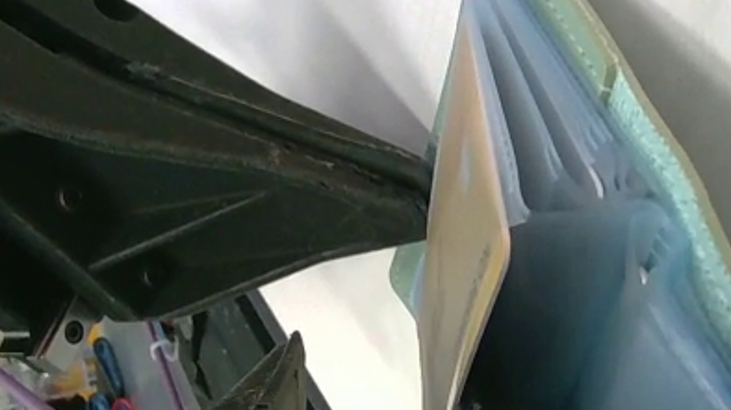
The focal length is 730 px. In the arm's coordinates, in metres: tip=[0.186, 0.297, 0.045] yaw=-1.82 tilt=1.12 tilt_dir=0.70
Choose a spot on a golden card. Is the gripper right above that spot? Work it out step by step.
Golden card: at (470, 279)
Going straight down, the gripper lands at: (499, 324)
Error right in the picture ≈ 0.028 m, after correcting for the viewing angle (in raw pixels, the point is left of the landing spot)
Error up in the picture ≈ 0.025 m
Picture right, in the arm's axes = (cos(yaw), sin(yaw)) = (cos(-1.82), sin(-1.82)) = (-0.247, -0.969)
Picture up, in the arm's axes = (-sin(yaw), cos(yaw)) = (0.969, -0.247)
Move = error right × picture right + error up × picture up = 0.028 × (-0.247, -0.969) + 0.025 × (0.969, -0.247) = (0.017, -0.033) m
New position = tip + move = (0.186, 0.297) + (0.017, -0.033) = (0.203, 0.264) m
Distance to move = √(0.017² + (-0.033)²) = 0.037 m
Lined up (within 0.02 m)? 0.037 ≥ 0.02, so no
